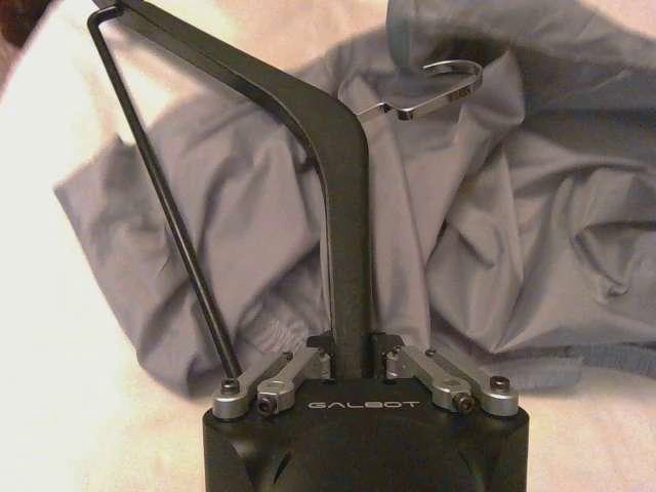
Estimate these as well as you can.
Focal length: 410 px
How far from the camera would you say the point at (x=84, y=81) is?

11.5 in

What depth does the camera see the point at (x=294, y=155) at?

10.1 in

What's the camera depth reading for the point at (x=195, y=362)?

8.2 in

What is the direct line distance between the point at (x=84, y=81) and the point at (x=197, y=296)?

7.6 in

distance camera the point at (x=533, y=159)

12.9 in

How do the point at (x=384, y=98) and the point at (x=197, y=296) compare, which is closer to the camera?

The point at (x=197, y=296)

